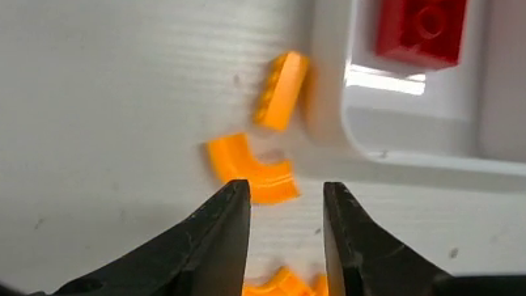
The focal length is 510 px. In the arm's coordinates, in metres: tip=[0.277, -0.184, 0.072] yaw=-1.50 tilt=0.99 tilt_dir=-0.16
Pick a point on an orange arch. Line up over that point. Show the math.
Orange arch: at (233, 161)
Spot straight below the gripper: (247, 186)
Offset right in the image ≈ -0.007 m
Offset up in the image ≈ 0.011 m
Image right, in the arm's axes = (cos(yaw), sin(yaw)) = (cos(-1.50), sin(-1.50)) = (0.071, -0.997)
Image up, in the arm's axes = (-sin(yaw), cos(yaw)) = (0.997, 0.071)
Move = offset right * image right + offset up * image up = -0.007 * (0.071, -0.997) + 0.011 * (0.997, 0.071) = (0.010, 0.008) m
New position = tip + move = (0.277, -0.184) + (0.010, 0.008) = (0.287, -0.176) m
Distance to move = sqrt(0.010^2 + 0.008^2) = 0.013 m
Lined up before the move (within 0.02 m)? 0.013 < 0.02, so yes
